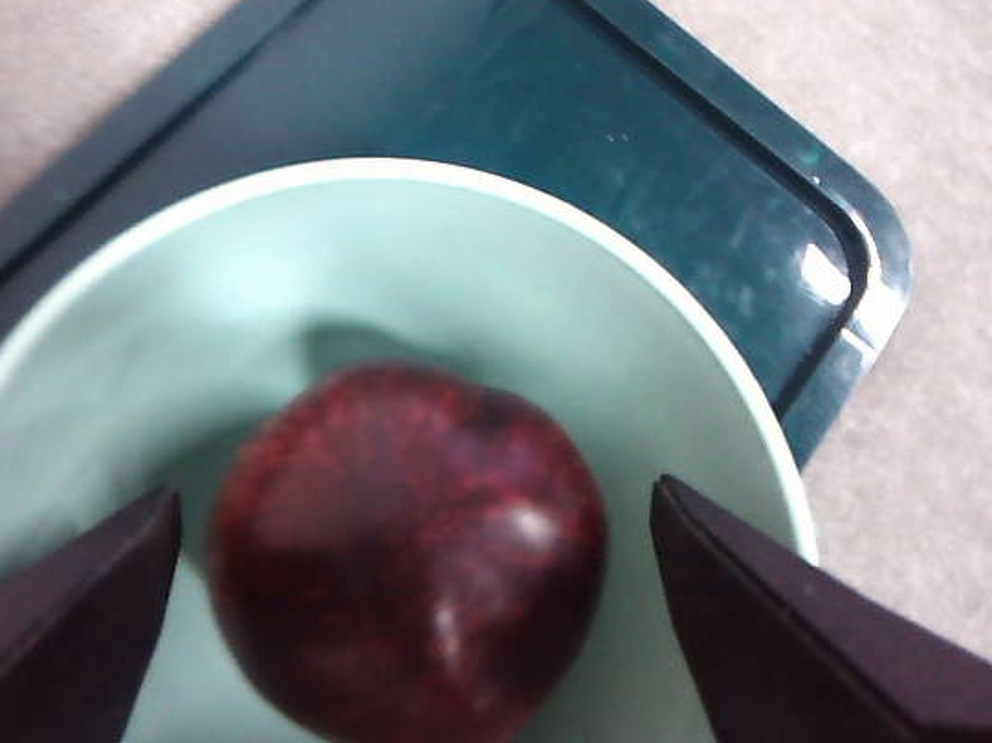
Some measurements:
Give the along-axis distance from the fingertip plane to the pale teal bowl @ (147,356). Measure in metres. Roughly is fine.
approx. 0.02 metres
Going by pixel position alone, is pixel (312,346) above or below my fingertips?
above
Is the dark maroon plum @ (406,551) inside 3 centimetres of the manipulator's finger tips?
yes
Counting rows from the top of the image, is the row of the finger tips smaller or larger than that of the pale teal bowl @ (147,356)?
larger
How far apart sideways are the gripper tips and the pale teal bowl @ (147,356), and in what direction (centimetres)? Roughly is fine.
5 centimetres left
